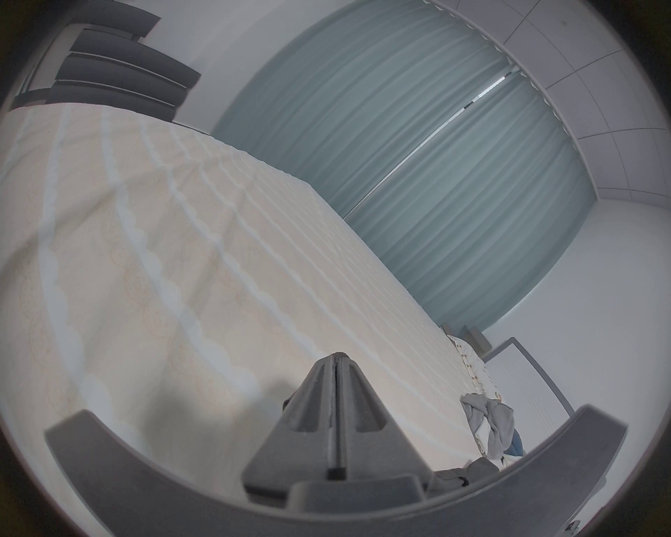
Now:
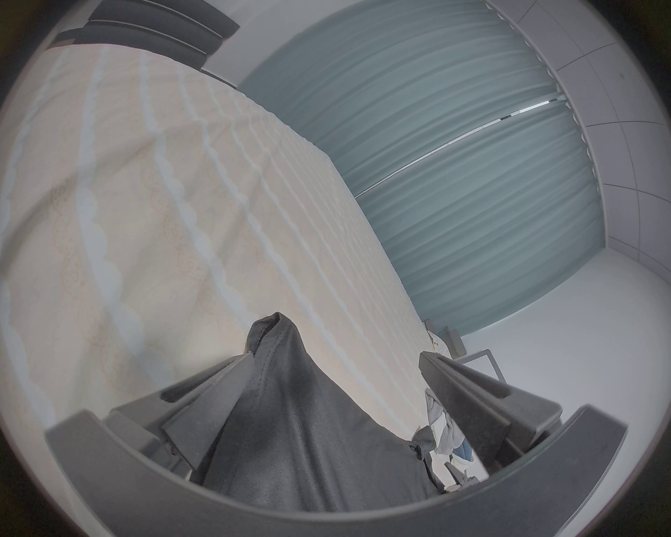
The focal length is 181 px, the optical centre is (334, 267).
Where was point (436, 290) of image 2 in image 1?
[445, 291]
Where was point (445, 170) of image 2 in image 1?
[425, 172]
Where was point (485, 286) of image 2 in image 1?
[494, 274]
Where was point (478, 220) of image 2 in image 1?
[470, 211]
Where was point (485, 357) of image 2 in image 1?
[512, 345]
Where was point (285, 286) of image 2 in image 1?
[276, 328]
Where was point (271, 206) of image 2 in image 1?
[251, 241]
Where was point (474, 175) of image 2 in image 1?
[454, 168]
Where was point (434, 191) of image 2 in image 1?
[420, 194]
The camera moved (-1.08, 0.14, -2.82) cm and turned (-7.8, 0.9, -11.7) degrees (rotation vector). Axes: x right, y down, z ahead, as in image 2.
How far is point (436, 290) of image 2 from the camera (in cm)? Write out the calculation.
Same point in image 1: (445, 291)
Lens distortion: too large to triangulate
Depth by eye: about 144.8 cm
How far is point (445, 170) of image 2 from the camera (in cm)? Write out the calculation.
Same point in image 1: (425, 172)
Lens distortion: too large to triangulate
Depth by eye: about 110.4 cm
